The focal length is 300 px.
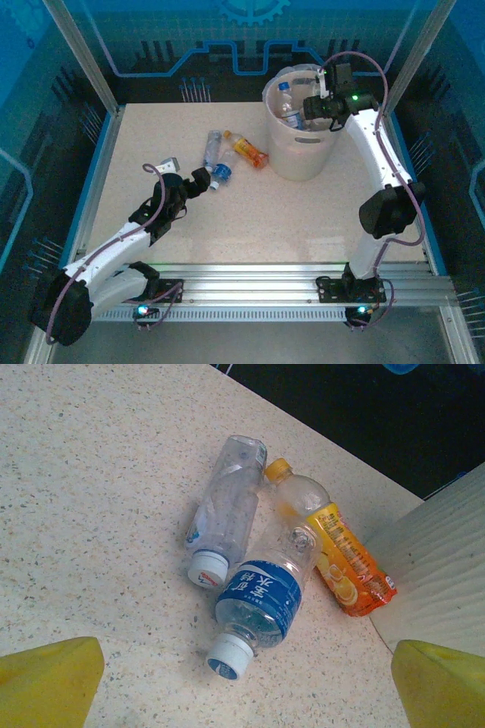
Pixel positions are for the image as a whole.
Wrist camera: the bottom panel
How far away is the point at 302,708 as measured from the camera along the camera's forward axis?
267 millimetres

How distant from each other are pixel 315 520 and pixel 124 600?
20.8 cm

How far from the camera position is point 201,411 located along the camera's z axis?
395 millimetres

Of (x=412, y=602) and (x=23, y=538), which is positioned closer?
(x=23, y=538)

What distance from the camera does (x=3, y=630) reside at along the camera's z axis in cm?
18.5

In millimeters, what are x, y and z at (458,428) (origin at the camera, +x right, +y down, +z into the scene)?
(383, -208, 518)

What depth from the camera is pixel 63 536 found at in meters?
0.23

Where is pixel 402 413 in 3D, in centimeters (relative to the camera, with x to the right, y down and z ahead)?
(27.6, -22.8, 50.3)

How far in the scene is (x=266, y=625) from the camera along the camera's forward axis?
224 mm

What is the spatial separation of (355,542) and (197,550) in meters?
0.18

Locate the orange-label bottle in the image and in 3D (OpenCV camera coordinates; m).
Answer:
(345, 562), at (0.111, 0.019, 0.317)

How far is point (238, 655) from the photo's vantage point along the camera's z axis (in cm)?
21.0

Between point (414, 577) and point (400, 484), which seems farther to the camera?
point (400, 484)

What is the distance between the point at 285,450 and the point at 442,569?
27.2 cm

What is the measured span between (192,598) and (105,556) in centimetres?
8.1

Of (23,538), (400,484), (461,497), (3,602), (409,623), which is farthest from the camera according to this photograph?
(400,484)

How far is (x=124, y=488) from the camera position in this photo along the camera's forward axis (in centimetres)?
28.0

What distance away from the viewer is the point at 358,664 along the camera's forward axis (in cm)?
32.7
